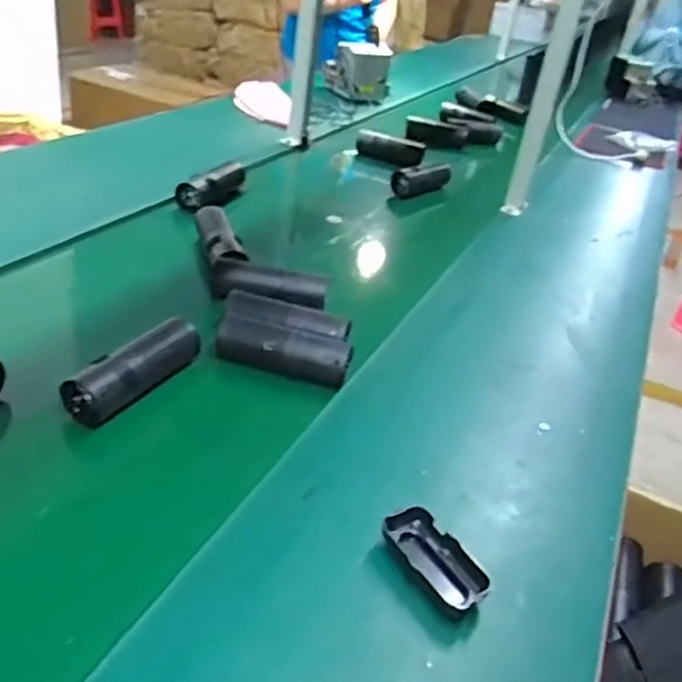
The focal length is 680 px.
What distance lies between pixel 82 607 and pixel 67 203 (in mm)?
817

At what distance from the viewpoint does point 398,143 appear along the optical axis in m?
1.665

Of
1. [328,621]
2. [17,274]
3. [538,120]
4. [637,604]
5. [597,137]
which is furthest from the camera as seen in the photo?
[597,137]

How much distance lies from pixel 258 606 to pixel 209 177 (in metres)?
0.873

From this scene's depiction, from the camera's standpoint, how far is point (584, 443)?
0.802 m

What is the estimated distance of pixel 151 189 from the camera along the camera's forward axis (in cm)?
134.7

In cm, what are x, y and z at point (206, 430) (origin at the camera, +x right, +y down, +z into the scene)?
(-16.2, 10.8, 84.6)

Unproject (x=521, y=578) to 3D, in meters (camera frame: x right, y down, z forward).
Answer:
(0.168, 0.221, 0.631)

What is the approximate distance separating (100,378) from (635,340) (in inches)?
34.91

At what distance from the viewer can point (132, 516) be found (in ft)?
2.655

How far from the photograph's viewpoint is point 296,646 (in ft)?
1.800

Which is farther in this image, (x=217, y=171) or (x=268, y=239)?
(x=268, y=239)

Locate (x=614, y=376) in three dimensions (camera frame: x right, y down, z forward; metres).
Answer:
(0.417, 0.053, 1.017)

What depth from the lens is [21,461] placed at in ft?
2.511

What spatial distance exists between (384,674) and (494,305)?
0.665 m

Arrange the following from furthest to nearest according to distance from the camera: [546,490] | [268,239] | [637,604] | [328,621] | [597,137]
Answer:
[597,137] → [268,239] → [637,604] → [546,490] → [328,621]

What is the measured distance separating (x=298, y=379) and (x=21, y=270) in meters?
0.682

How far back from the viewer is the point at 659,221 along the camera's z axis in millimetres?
2050

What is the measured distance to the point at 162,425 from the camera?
84.1 cm

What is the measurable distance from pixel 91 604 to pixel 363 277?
2.028 meters

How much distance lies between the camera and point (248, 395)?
85.3 cm

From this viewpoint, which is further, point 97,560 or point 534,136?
point 534,136

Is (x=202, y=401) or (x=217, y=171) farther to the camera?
(x=217, y=171)
